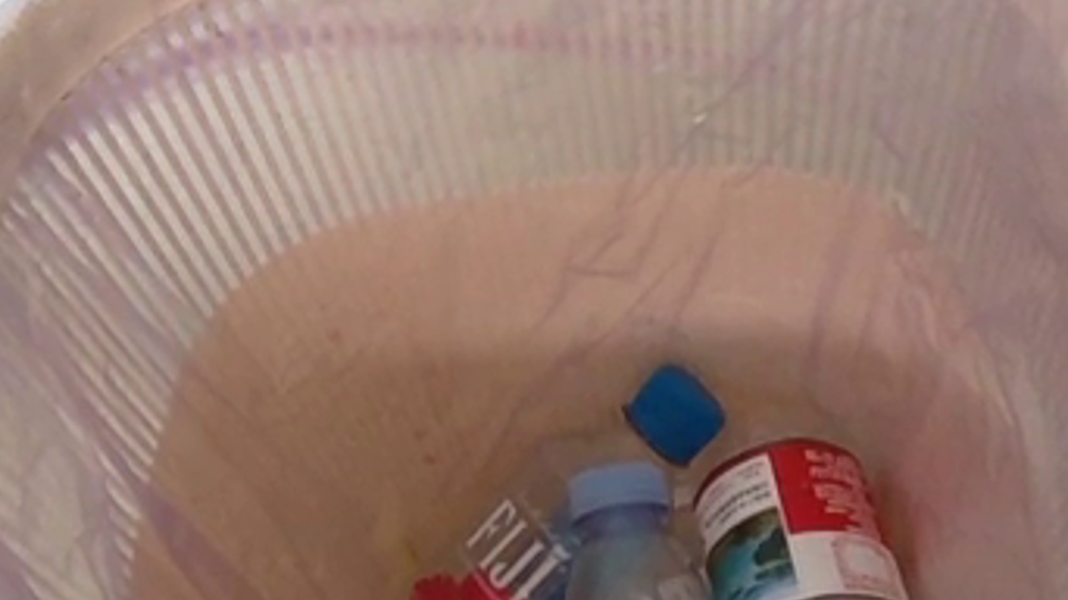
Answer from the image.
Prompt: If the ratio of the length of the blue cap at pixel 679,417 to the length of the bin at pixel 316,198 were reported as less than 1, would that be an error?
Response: No.

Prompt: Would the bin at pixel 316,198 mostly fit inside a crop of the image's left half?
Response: Yes.

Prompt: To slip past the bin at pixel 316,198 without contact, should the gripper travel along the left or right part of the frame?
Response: Right.

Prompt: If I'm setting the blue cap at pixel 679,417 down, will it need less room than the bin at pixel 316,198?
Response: Yes.

